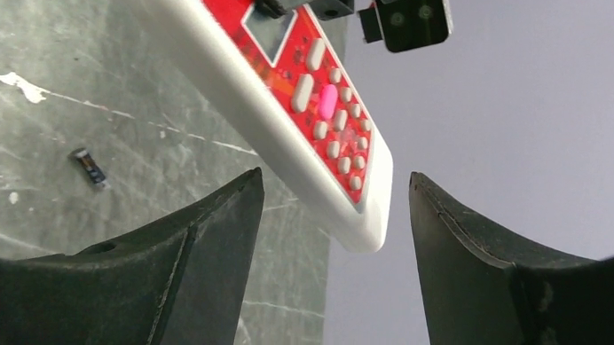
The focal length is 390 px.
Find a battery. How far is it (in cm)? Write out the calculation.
Position in the image: (82, 154)
Edges: (77, 150), (106, 188)
Size in the image = √((106 − 77)² + (188 − 150)²) = 48 px
Real size ≈ 4.1 cm
Depth = focal length × real size ÷ size in the image = 390 × 4.1 ÷ 48 = 33.3 cm
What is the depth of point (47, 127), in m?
0.305
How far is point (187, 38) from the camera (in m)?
0.085
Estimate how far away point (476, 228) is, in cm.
8.9
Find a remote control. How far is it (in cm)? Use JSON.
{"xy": [259, 63], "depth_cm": 10.1}
